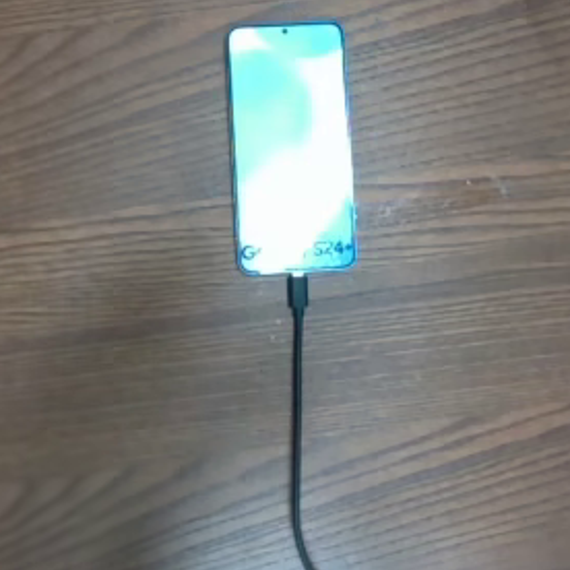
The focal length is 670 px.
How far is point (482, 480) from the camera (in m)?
0.441
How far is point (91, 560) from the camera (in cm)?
43.3
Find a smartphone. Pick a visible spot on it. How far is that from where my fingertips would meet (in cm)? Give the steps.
Where the fingertips would meet: pixel (240, 512), depth ≈ 9.5 cm
Smartphone: pixel (294, 182), depth ≈ 42.6 cm
Forward = object depth - fingertip depth = 42.6 - 9.5 = 33.1 cm
Right of the fingertips ≈ 3.1 cm
Down from the fingertips ≈ -9.2 cm
Distance = √(forward² + right² + down²) = √(33.1² + 3.1² + (-9.2)²) = 34.5 cm
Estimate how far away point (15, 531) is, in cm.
43.1
